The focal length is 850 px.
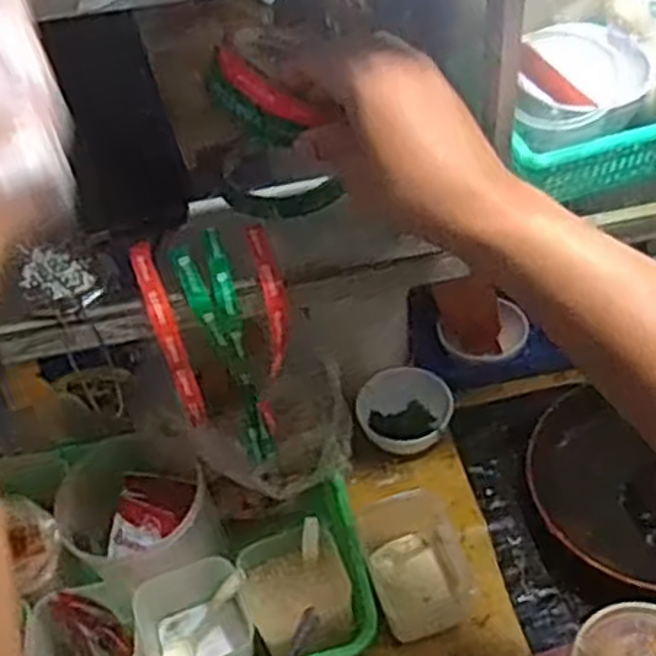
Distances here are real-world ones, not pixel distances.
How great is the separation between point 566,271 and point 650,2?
29.8 cm

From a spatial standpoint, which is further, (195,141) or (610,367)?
(195,141)

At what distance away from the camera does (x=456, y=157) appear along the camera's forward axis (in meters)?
0.416

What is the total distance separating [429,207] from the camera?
1.347 ft

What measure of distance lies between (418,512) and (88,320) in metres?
0.367

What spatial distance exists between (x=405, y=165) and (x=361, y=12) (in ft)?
0.791

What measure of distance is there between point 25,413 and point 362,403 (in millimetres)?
310

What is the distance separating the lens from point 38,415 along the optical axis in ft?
2.536

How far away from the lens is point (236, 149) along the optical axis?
1.961ft

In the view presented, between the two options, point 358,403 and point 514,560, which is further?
point 358,403

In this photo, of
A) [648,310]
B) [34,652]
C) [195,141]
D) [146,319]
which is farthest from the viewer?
[34,652]

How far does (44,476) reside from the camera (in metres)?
0.730

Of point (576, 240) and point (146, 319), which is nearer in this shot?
point (576, 240)

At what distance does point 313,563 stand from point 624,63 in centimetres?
44.3

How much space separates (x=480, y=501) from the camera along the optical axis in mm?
791

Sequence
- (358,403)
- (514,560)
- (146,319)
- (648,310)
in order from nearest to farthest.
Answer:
(648,310) < (146,319) < (514,560) < (358,403)

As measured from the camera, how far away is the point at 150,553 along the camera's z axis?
0.695m

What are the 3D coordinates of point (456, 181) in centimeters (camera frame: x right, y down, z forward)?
(6.2, -7.0, 41.0)

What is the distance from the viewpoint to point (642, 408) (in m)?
0.387

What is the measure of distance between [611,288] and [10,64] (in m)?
0.261

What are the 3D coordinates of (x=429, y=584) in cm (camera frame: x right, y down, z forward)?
(8.8, 22.0, 71.6)

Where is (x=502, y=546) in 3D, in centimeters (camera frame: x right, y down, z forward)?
(15.9, 19.9, 75.8)

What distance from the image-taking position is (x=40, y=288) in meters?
0.540
